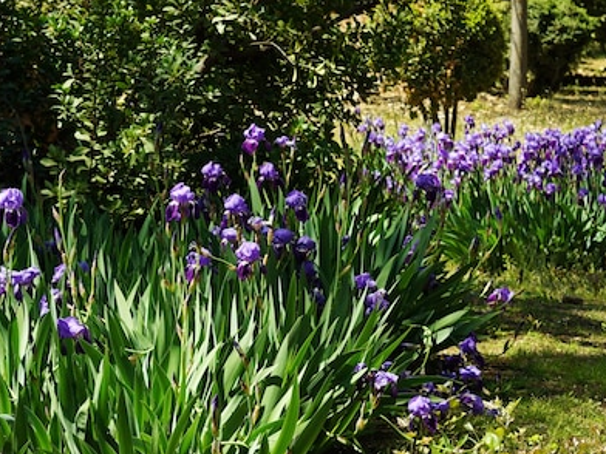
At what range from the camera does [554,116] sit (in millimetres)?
17279

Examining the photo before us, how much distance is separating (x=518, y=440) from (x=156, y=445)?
1.64 m

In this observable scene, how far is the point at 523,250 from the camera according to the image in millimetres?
6730

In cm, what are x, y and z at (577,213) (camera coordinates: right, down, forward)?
(173, -8, 676)

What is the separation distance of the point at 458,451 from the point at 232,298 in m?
0.90

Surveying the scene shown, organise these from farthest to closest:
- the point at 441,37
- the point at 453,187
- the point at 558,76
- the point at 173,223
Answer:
the point at 558,76, the point at 441,37, the point at 453,187, the point at 173,223

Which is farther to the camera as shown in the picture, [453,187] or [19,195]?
[453,187]

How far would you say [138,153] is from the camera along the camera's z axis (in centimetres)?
484

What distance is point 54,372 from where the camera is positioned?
2.94m

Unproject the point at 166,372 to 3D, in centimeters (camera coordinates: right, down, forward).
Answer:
(-39, 42, 301)

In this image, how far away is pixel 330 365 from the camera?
3.47 metres

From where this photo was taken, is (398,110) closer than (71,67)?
No

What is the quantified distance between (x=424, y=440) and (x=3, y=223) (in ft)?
5.58

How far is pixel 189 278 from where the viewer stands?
3348 mm

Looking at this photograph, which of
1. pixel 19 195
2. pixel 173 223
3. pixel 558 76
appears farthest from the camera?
pixel 558 76

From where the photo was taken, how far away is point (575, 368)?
16.1 feet

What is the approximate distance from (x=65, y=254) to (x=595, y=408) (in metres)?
2.22

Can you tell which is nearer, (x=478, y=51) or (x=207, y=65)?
(x=207, y=65)

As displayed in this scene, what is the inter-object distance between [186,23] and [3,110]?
101 centimetres

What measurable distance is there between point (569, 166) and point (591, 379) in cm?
271

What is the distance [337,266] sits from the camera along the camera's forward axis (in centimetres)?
409

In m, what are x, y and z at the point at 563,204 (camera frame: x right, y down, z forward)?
(1.64, -0.14, 6.74)

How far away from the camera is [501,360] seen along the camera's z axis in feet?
16.5
